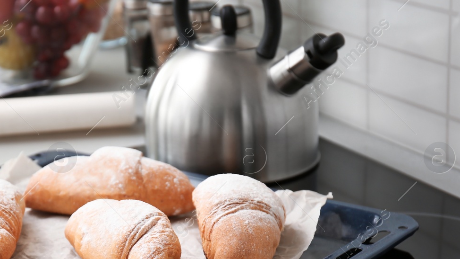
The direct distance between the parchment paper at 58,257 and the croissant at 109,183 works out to 0.1 metres.
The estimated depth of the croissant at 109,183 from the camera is 1.2 metres.
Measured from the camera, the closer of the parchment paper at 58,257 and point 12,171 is the parchment paper at 58,257.
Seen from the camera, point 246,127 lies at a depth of 1.3 metres.
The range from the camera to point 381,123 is 1.4 metres.
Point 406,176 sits 1.3 metres from the camera.
